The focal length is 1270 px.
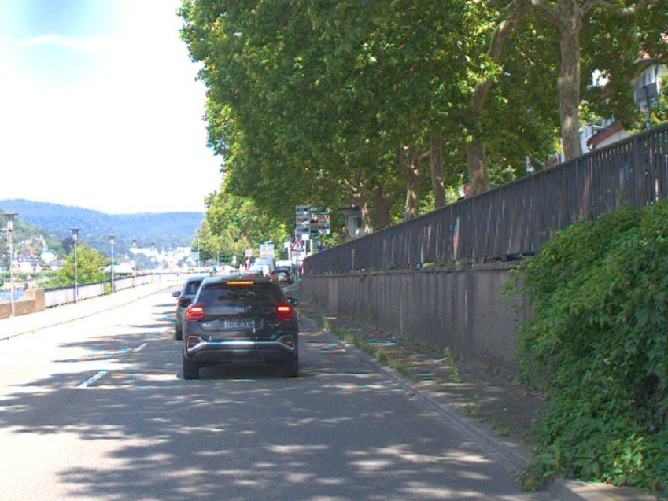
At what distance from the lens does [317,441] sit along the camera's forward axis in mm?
11952

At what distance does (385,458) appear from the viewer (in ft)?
35.3

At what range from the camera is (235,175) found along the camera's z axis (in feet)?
239

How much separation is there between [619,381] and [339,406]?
228 inches

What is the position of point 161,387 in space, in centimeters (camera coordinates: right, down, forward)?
(-246, 186, 1803)

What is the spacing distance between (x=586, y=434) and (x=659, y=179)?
2625mm

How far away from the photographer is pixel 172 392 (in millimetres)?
17263

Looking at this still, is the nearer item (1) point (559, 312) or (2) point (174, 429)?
(1) point (559, 312)

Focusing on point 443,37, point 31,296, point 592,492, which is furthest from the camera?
point 31,296

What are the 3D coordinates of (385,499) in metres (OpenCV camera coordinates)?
(0.36, 1.65, 8.82)

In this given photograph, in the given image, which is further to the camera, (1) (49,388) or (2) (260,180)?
(2) (260,180)

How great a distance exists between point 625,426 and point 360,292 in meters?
27.7

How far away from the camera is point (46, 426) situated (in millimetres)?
13464

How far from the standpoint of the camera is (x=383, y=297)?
31147mm

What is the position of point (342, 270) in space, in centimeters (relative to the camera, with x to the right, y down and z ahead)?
(31, 68, 4538)

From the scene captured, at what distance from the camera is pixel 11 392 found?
58.5 ft

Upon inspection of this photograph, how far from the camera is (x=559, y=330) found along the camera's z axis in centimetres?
1015

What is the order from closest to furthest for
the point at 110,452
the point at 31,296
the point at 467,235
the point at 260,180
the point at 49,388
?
the point at 110,452 < the point at 49,388 < the point at 467,235 < the point at 31,296 < the point at 260,180

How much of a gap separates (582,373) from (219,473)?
3.09 m

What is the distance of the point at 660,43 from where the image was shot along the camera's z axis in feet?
124

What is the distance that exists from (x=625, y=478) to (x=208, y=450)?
13.8 ft

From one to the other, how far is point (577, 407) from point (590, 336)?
0.58 m

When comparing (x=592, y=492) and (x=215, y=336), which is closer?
(x=592, y=492)
